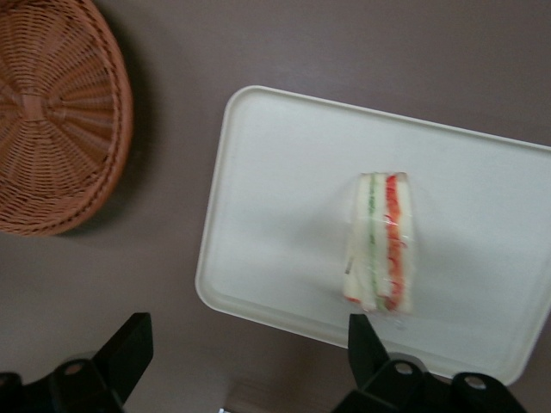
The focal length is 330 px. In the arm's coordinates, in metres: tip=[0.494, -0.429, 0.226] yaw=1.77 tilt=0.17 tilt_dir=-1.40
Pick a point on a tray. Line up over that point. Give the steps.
Tray: at (295, 151)
Going straight down, the gripper lands at: (298, 225)
Gap right in the image ≈ -0.004 m
Gap up in the image ≈ 0.083 m
Image right, in the arm's axes = (cos(yaw), sin(yaw)) = (cos(1.77), sin(1.77)) = (-0.198, 0.980)
Image up, in the arm's axes = (-sin(yaw), cos(yaw)) = (-0.980, -0.198)
Move = gap right × image right + gap up × image up = -0.004 × (-0.198, 0.980) + 0.083 × (-0.980, -0.198) = (-0.081, -0.020) m
New position = tip + move = (0.494, -0.429) + (-0.081, -0.020) = (0.413, -0.449) m
Length of the move = √((-0.081)² + (-0.020)²) = 0.083 m
Lined up before moving (within 0.02 m)? 0.083 ≥ 0.02, so no
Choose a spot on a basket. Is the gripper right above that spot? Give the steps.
Basket: at (65, 95)
Going straight down, the gripper lands at: (298, 225)
Gap right in the image ≈ -0.267 m
Gap up in the image ≈ 0.151 m
Image right, in the arm's axes = (cos(yaw), sin(yaw)) = (cos(1.77), sin(1.77)) = (-0.198, 0.980)
Image up, in the arm's axes = (-sin(yaw), cos(yaw)) = (-0.980, -0.198)
Move = gap right × image right + gap up × image up = -0.267 × (-0.198, 0.980) + 0.151 × (-0.980, -0.198) = (-0.095, -0.292) m
New position = tip + move = (0.494, -0.429) + (-0.095, -0.292) = (0.399, -0.721) m
Length of the move = √((-0.095)² + (-0.292)²) = 0.307 m
Lined up (within 0.02 m)? 0.307 ≥ 0.02, so no
